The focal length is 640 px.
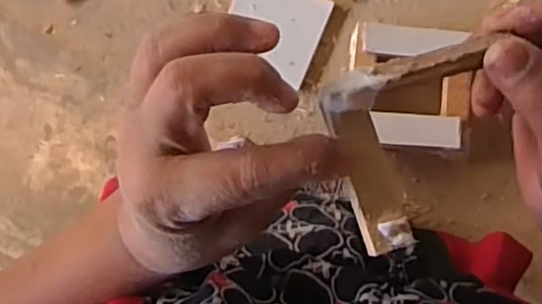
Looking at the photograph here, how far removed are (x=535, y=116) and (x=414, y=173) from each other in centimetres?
28.4

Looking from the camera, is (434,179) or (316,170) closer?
(316,170)

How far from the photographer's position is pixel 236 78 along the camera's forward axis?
0.220m

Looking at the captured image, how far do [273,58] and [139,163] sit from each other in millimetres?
304

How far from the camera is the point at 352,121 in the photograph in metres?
0.256

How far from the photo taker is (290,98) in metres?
0.235

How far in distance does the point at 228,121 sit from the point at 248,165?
0.309 meters

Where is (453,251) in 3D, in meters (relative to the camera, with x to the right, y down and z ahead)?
(0.129, 0.071, 0.463)

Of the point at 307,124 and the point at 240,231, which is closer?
the point at 240,231

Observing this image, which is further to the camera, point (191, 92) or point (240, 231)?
point (240, 231)

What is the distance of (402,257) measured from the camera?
1.371 feet

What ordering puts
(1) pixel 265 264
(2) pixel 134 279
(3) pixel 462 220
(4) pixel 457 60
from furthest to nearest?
(3) pixel 462 220 > (1) pixel 265 264 > (2) pixel 134 279 > (4) pixel 457 60

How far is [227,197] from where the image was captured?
23.6 cm

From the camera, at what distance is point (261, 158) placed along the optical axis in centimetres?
23.5

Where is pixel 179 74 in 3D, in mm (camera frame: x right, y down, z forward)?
(-32, -27, 221)

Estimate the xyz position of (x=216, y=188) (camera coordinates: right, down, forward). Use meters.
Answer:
(-0.020, 0.013, 0.236)

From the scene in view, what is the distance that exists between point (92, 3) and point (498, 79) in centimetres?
39.1

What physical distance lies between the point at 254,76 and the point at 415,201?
13.85 inches

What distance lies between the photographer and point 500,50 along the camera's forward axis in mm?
252

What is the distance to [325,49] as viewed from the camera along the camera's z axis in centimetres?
53.9

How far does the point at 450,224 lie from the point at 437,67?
31.2cm

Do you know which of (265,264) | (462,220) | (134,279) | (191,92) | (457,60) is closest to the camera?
(191,92)

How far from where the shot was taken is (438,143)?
0.506 m
